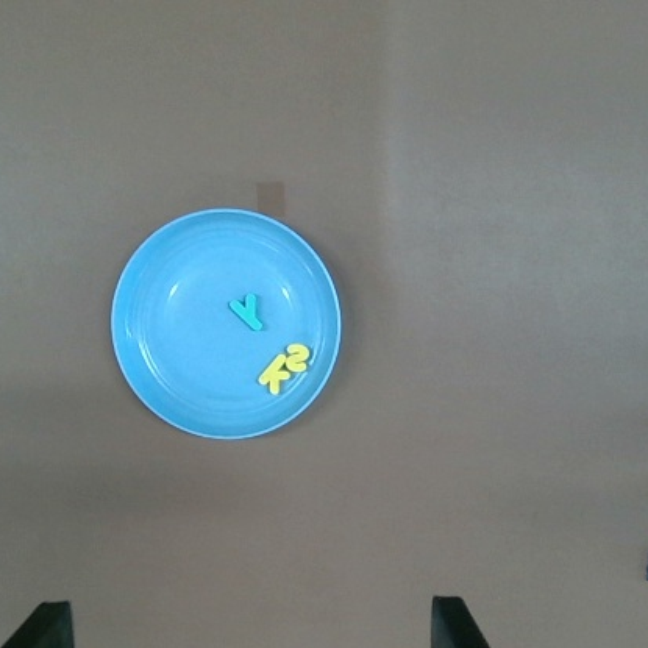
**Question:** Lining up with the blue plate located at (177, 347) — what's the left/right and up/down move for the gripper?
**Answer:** 9.5cm left and 5.9cm up.

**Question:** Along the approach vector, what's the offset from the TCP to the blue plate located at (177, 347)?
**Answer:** 38.6cm.

